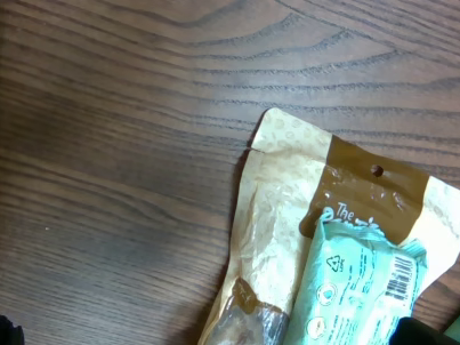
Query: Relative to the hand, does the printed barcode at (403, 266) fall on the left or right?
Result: right
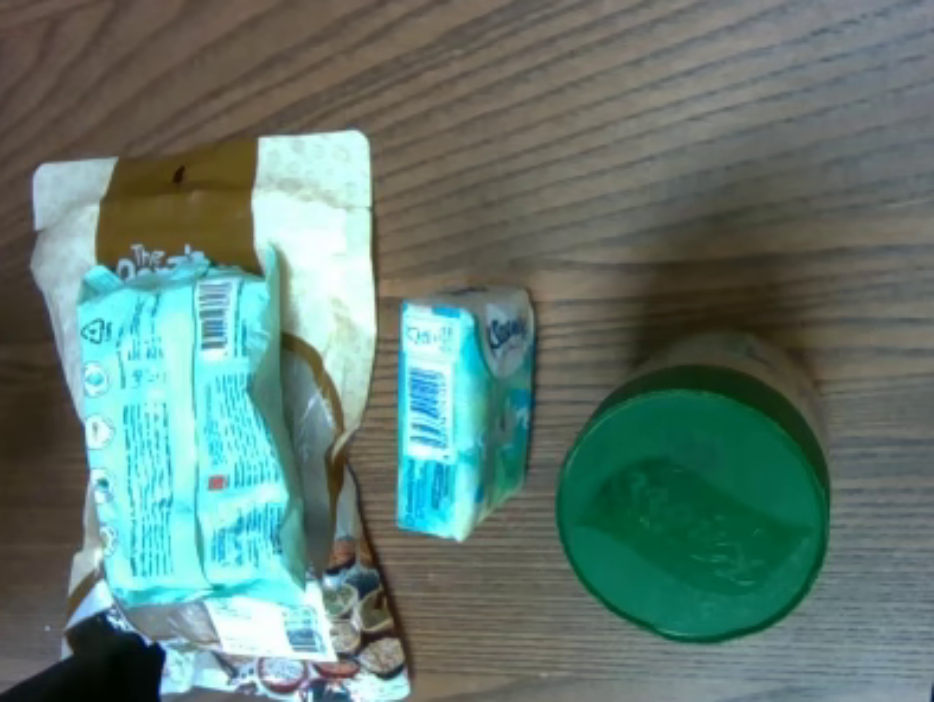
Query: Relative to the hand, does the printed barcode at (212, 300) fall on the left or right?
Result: left
